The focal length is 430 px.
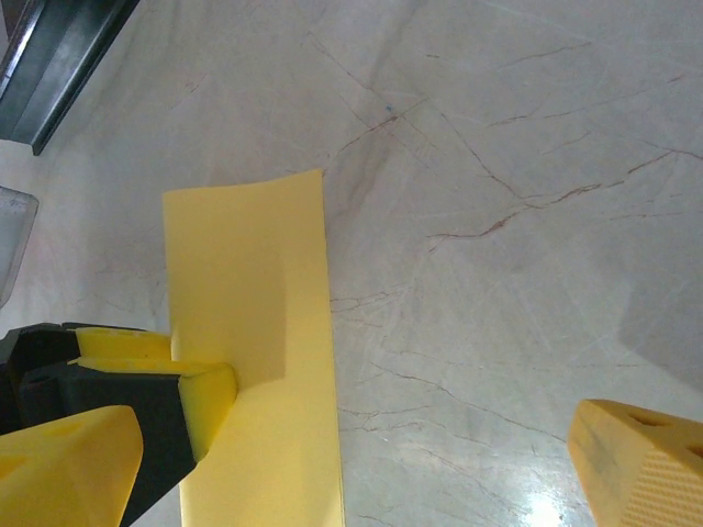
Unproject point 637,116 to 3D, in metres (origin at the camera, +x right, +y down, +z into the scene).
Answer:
(0.075, -0.038, 0.110)

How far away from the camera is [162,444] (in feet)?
0.50

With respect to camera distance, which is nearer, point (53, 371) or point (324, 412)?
point (53, 371)

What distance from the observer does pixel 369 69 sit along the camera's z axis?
159mm

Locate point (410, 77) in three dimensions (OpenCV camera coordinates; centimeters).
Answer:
(2.2, -6.5, 14.9)

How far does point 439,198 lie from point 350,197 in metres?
0.04

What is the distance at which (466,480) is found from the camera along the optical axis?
0.14 meters

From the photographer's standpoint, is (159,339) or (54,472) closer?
(54,472)

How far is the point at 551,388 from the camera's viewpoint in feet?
0.41

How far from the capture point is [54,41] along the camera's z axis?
0.878 feet

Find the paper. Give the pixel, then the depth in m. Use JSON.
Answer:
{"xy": [247, 286], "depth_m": 0.195}

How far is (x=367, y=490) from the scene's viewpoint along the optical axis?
0.541ft

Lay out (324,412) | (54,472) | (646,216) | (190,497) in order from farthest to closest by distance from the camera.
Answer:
(190,497), (324,412), (646,216), (54,472)

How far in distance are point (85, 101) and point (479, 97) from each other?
0.954 feet

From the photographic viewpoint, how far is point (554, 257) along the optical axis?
4.84 inches

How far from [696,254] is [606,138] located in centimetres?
3.6

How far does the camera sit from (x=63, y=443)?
0.07 meters

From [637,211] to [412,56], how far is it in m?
0.09
